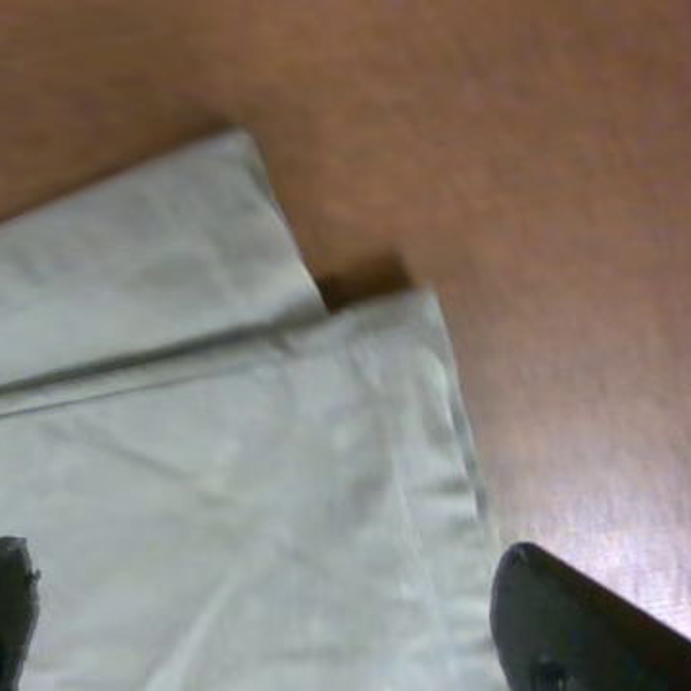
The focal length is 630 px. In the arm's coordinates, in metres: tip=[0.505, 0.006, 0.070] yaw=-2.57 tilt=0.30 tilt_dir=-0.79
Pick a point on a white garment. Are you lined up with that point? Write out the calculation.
White garment: pixel (227, 480)
Where the gripper would land: (282, 431)
Offset right in the image: about -0.016 m
Offset up in the image: about -0.015 m
Image right, in the arm's axes = (cos(yaw), sin(yaw)) = (cos(-2.57), sin(-2.57)) = (-0.841, -0.541)
Image up, in the arm's axes = (-sin(yaw), cos(yaw)) = (0.541, -0.841)
Move = offset right * image right + offset up * image up = -0.016 * (-0.841, -0.541) + (-0.015) * (0.541, -0.841) = (0.005, 0.021) m
Target = tip + move = (0.505, 0.006) + (0.005, 0.021) = (0.510, 0.027) m
Distance to move = sqrt(0.005^2 + 0.021^2) = 0.022 m
Lined up (within 0.02 m)? 0.022 >= 0.02, so no
